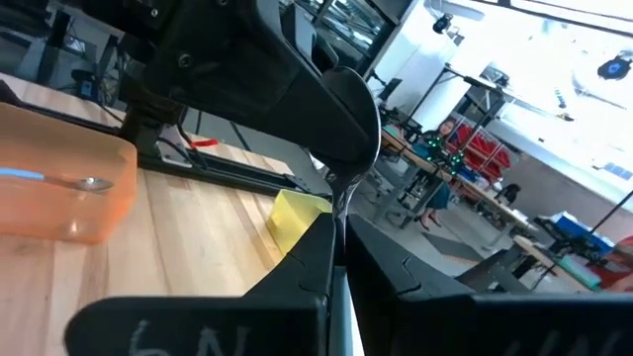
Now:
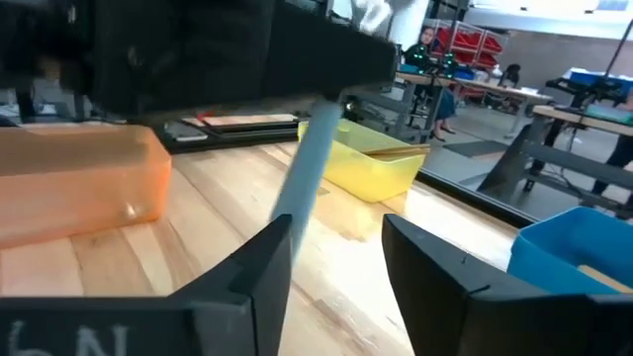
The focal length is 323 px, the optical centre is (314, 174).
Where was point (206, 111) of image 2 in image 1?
moved
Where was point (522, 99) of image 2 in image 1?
[511, 219]
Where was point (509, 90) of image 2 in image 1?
[502, 207]
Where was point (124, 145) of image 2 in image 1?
[105, 153]
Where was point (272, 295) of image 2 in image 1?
on the gripper
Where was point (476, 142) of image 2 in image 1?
[454, 242]
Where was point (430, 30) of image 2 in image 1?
[452, 123]
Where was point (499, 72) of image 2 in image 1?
[500, 187]
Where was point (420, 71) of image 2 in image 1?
[429, 158]
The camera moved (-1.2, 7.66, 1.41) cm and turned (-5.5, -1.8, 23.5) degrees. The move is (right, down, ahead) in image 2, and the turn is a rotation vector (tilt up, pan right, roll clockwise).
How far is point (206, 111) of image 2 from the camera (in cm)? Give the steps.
Same point in image 1: it moved, so can't triangulate
Depth ≈ 9.9 cm
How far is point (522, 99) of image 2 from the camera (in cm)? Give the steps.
Same point in image 1: (511, 219)
Lens distortion: small
Corrected for the turn = (511, 219) rotated by (5.5, 1.8, -23.5) degrees = (521, 103)
Disparity in y = 103 − 99 = 4 px, too small to triangulate
Depth ≈ 487.0 cm
